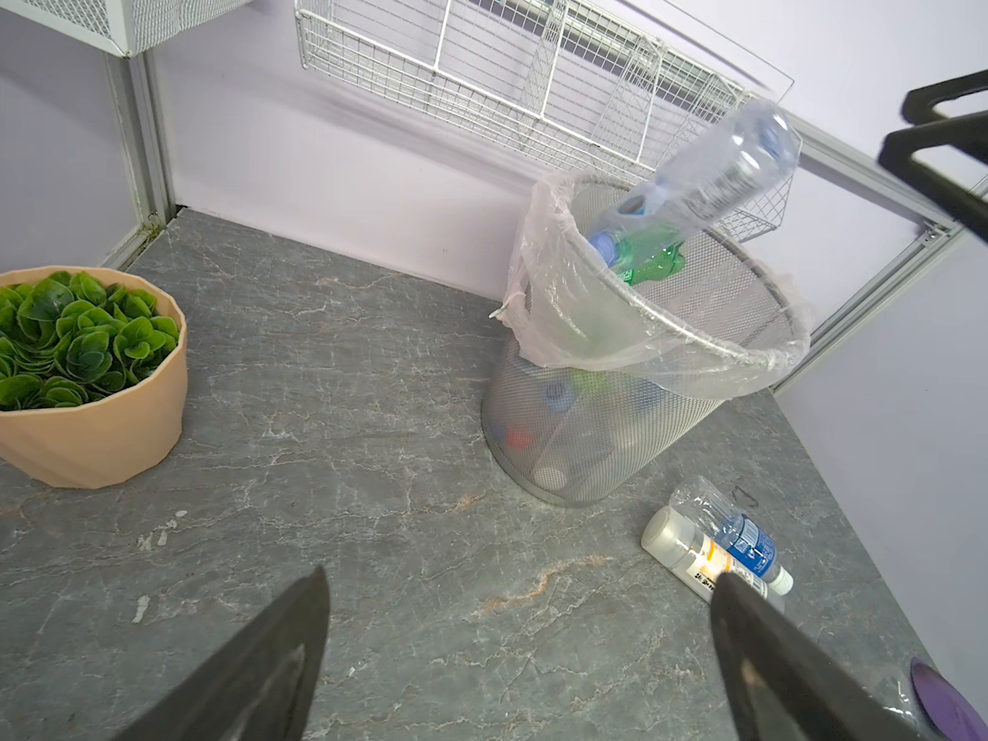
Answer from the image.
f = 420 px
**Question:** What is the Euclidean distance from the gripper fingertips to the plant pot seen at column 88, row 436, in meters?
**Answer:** I'd put it at 0.349 meters.

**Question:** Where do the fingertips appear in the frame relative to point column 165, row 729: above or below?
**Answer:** The fingertips appear above point column 165, row 729 in the frame.

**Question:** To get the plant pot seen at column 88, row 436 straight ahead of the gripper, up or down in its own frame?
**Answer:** The gripper should go down.

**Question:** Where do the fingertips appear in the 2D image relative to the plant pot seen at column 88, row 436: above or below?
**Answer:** The fingertips appear below the plant pot seen at column 88, row 436 in the 2D image.

